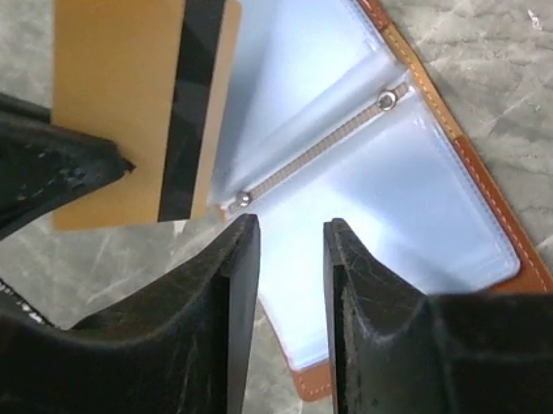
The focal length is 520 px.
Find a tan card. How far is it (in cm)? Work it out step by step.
Position in the image: (141, 56)
Opposite edges: (53, 104), (223, 108)
Apparent size = sqrt((223 - 53)**2 + (108 - 104)**2) = 170 px
True size ~ 5.2 cm
Distance = focal length * true size / apparent size = 520 * 5.2 / 170 = 15.9 cm
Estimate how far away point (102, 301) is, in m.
0.27
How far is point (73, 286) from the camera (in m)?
0.28
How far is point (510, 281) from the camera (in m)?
0.16
